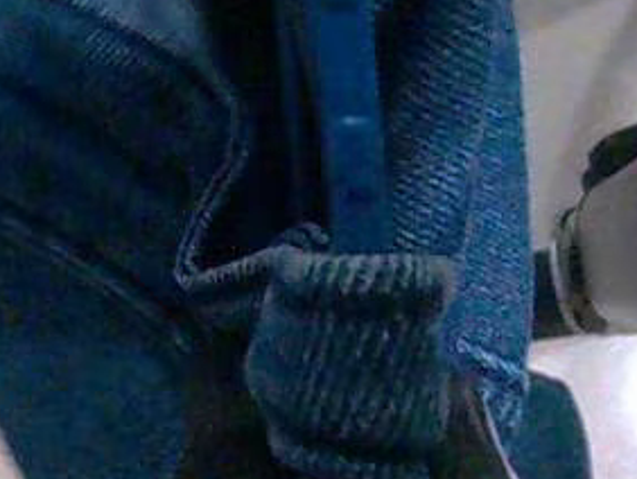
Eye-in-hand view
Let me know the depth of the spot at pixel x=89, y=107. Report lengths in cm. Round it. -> 12
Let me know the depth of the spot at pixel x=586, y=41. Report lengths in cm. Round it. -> 73
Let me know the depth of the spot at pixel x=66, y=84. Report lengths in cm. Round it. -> 12
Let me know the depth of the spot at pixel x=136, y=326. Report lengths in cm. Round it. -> 12
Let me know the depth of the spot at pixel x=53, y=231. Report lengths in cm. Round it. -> 13
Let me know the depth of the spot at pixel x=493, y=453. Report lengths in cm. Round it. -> 7
